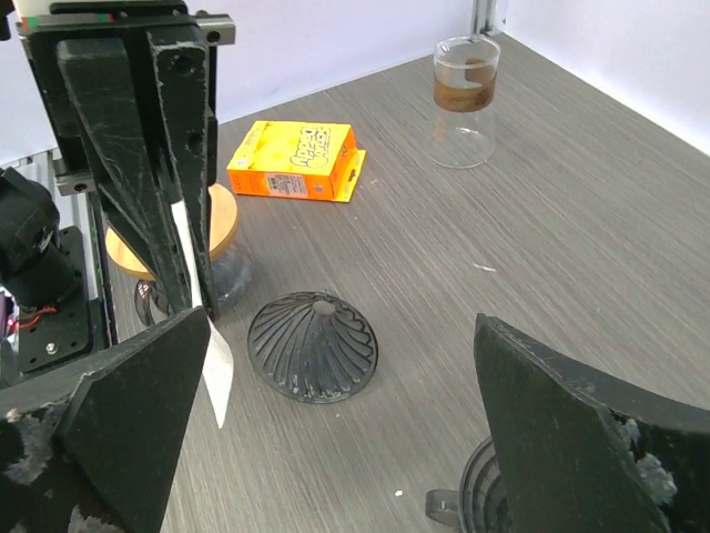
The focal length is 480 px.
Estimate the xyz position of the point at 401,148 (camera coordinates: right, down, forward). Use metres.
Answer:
(0.061, -0.159, 0.645)

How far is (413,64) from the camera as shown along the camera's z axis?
0.785m

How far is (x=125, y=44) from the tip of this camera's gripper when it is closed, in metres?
0.132

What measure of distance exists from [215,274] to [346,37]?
1.747 feet

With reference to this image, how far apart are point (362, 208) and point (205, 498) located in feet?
1.136

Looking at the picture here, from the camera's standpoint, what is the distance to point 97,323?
1.606ft

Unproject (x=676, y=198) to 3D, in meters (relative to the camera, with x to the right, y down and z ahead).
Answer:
(0.360, -0.077, 0.539)

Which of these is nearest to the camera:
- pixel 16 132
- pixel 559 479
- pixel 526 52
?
pixel 559 479

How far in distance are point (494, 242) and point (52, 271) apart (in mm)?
463

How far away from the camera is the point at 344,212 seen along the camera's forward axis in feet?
1.884

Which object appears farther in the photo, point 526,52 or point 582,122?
point 526,52

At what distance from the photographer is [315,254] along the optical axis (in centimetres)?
53.4

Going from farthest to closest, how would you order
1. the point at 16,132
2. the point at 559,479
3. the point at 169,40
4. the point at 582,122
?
the point at 16,132 > the point at 582,122 > the point at 169,40 > the point at 559,479

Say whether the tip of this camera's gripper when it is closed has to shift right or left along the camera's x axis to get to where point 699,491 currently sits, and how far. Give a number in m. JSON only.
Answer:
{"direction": "right", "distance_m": 0.046}

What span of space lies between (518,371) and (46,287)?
1.683 ft

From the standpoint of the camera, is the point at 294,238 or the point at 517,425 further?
the point at 294,238

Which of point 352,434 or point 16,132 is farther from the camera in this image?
point 16,132

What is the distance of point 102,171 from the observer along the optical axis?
21.6 centimetres

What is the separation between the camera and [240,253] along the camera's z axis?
0.492 meters

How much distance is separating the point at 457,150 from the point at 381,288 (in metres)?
0.218

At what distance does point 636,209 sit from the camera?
0.533 meters

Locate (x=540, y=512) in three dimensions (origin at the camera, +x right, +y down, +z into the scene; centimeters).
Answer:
(3.9, 5.1, 9.9)

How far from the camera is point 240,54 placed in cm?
74.5

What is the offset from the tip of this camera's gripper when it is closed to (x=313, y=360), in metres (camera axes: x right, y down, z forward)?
(-0.030, 0.063, 0.261)

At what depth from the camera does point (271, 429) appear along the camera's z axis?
409 millimetres

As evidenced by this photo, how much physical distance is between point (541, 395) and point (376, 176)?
0.532m

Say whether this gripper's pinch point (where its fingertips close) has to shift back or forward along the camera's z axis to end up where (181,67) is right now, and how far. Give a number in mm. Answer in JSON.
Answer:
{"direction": "forward", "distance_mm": 34}
